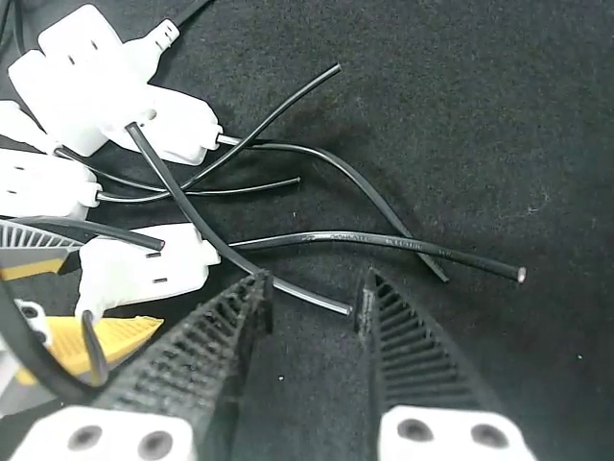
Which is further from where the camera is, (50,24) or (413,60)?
(50,24)

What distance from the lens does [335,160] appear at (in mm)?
201

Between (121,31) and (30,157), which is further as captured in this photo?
(121,31)

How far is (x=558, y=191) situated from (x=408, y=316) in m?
0.122

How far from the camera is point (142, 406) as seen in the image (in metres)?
0.082

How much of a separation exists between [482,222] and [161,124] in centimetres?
15.2

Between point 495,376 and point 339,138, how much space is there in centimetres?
12.4

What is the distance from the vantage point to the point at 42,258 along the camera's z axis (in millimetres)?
185

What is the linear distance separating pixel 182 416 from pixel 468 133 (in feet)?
0.569

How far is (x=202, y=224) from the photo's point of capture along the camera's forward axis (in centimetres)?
19.4

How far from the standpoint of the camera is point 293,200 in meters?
0.206

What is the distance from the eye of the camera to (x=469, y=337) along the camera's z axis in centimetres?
18.5

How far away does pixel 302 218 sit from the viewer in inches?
8.02

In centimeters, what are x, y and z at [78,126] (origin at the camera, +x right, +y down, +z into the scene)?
(-10.6, -4.6, 20.7)

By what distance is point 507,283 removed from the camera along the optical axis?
0.186m

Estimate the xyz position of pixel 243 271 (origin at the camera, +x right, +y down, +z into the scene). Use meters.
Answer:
(-0.027, 0.022, 0.203)

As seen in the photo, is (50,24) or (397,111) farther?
(50,24)
